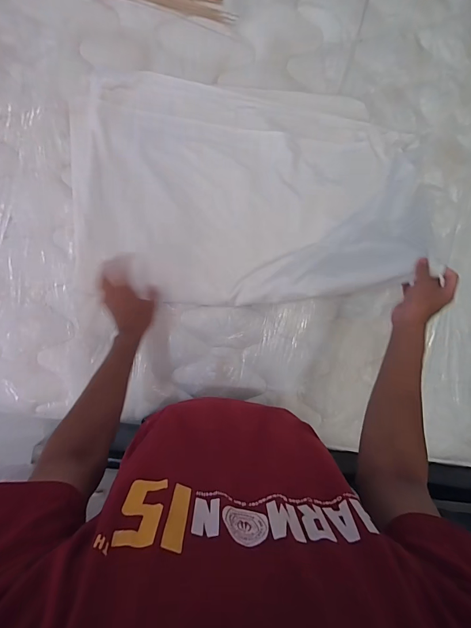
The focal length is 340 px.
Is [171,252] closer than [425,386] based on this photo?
Yes

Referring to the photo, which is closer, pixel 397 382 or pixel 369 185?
pixel 397 382

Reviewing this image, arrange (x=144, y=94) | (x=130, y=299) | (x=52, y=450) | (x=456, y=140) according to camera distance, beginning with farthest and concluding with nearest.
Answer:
1. (x=456, y=140)
2. (x=144, y=94)
3. (x=130, y=299)
4. (x=52, y=450)

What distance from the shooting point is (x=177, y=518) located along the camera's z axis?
28.7 centimetres

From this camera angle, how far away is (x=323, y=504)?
0.33 meters

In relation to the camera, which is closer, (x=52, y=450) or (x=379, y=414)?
(x=52, y=450)

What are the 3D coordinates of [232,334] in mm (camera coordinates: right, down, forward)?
(-7, 46, 766)

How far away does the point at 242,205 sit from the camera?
0.75m

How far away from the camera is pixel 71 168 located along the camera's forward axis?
71.4 cm

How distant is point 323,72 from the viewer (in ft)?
2.50

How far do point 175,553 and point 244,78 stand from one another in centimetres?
86.1

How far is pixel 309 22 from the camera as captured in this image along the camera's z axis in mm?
743

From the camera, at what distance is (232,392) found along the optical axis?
76.5 cm

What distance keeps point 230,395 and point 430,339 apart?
19.64 inches

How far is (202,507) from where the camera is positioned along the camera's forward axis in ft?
1.02

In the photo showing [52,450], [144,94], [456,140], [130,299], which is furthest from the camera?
[456,140]

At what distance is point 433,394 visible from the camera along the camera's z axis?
2.727ft

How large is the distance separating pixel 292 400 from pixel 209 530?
0.52 meters

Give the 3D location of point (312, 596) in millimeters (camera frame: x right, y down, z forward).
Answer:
(53, 193, 232)

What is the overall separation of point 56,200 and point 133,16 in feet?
1.35

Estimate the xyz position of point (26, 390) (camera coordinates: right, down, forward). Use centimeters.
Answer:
(-46.0, 17.0, 75.1)

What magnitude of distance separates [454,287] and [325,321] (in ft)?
0.91

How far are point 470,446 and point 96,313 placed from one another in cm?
93.9
